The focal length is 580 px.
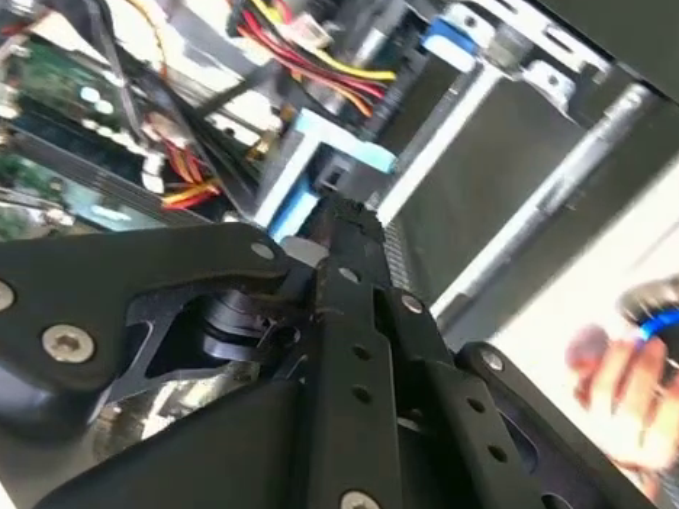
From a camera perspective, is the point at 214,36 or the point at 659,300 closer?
the point at 214,36

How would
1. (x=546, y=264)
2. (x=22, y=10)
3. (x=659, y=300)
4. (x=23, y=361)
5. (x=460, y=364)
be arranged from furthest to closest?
(x=659, y=300), (x=22, y=10), (x=546, y=264), (x=460, y=364), (x=23, y=361)

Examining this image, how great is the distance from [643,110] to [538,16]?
0.162 ft

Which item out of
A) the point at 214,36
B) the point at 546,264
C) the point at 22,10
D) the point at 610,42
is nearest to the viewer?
the point at 610,42

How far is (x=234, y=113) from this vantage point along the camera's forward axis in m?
0.356

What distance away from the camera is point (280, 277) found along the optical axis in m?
0.115

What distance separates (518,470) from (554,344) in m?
0.429

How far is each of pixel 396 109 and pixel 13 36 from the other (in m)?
0.220

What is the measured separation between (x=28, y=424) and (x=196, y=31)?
0.311 meters

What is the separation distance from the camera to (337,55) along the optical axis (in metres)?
0.230

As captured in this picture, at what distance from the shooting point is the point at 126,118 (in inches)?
11.30

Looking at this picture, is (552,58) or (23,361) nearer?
(23,361)

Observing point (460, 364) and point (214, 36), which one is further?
point (214, 36)

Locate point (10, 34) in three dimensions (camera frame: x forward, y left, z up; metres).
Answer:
(0.290, 0.171, 0.115)

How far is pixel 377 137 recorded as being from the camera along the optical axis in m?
0.212

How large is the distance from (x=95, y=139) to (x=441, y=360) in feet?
0.962

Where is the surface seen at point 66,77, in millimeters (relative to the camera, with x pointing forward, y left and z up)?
(325, 159, 103)

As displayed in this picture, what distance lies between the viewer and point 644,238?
1.407ft

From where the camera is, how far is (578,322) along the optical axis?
0.470m

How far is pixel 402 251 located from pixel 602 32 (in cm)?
17.1

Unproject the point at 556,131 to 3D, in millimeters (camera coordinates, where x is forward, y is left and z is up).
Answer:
(240, -88, 50)

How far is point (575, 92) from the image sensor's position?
0.649 ft

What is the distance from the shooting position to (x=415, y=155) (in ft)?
0.706
